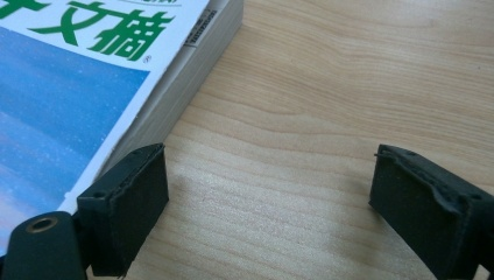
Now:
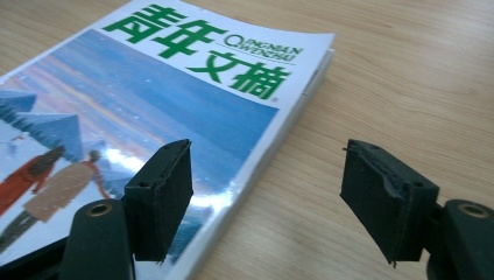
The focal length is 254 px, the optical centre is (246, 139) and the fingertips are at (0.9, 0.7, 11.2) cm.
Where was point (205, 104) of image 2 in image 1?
[49, 78]
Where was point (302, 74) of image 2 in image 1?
[187, 16]
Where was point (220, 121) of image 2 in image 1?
[67, 102]
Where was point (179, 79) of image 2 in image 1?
[15, 46]
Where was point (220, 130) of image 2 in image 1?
[65, 114]
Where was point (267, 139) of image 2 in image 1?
[126, 120]
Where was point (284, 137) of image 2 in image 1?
[178, 112]
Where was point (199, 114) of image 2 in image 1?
[37, 95]
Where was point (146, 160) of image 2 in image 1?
out of view
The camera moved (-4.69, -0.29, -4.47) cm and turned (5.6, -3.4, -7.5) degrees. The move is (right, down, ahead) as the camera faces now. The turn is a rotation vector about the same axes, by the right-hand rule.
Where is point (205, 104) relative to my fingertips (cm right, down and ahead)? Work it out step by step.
In image 1: (49, 78)
Lens distortion: small
With the camera's turn undone = (49, 78) rotated by (-5.6, 3.4, 7.5) degrees = (83, 83)
Shift in x = 83 − 205 = -122 px
Pixels from centre = 83 − 246 = -163 px
Depth = (focal length × move right − pixels from centre × move ahead) ÷ shift = (254 × (-4.69) − (-163) × (-4.47)) ÷ (-122) = (-1191.26 − 728.61) ÷ (-122) = -1919.87 ÷ (-122) = 15.7 cm
Right of the camera = (x − centre x) × depth ÷ focal length = (205 − 246) × 15.7 ÷ 254 = -2.5 cm
Down from the camera = (y − centre y) × depth ÷ focal length = (104 − 139) × 15.7 ÷ 254 = -2.2 cm
From the fingertips = (right, down, depth) − fingertips = (-2.5, -2.2, 15.7) − (0.9, 0.7, 11.2) = (-3.4, -2.9, 4.5) cm
If I closed now, would that point be between the fingertips? no
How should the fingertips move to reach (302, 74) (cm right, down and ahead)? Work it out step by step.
In image 1: (187, 16)
Lens distortion: small
With the camera's turn undone = (187, 16) rotated by (-5.6, 3.4, 7.5) degrees = (219, 41)
Shift in x = 219 − 302 = -83 px
Pixels from centre = 219 − 246 = -27 px
Depth = (focal length × move right − pixels from centre × move ahead) ÷ shift = (254 × (-4.69) − (-27) × (-4.47)) ÷ (-83) = (-1191.26 − 120.69) ÷ (-83) = -1311.95 ÷ (-83) = 15.8 cm
Right of the camera = (x − centre x) × depth ÷ focal length = (302 − 246) × 15.8 ÷ 254 = 3.5 cm
Down from the camera = (y − centre y) × depth ÷ focal length = (74 − 139) × 15.8 ÷ 254 = -4.0 cm
From the fingertips = (right, down, depth) − fingertips = (3.5, -4.0, 15.8) − (0.9, 0.7, 11.2) = (2.6, -4.7, 4.6) cm
If I closed now, would that point be between the fingertips? no
